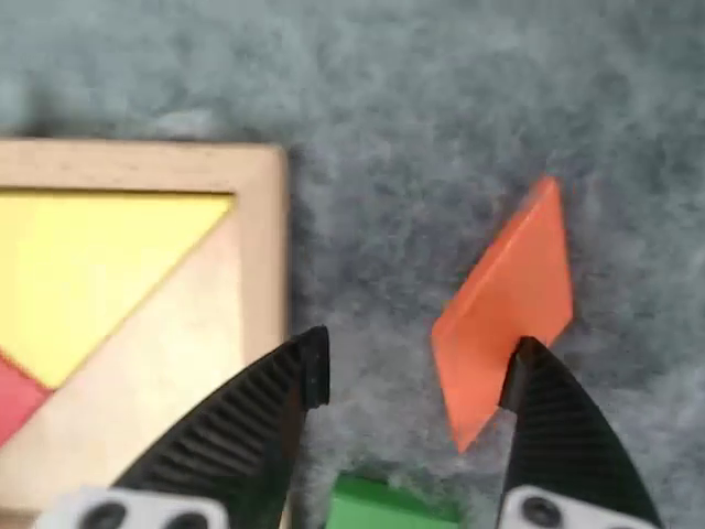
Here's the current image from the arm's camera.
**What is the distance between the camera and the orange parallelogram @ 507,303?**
Roughly 0.118 m.

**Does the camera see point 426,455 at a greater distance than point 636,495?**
Yes

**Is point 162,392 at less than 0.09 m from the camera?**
No

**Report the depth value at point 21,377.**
It's about 0.123 m away.

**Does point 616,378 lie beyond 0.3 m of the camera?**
No

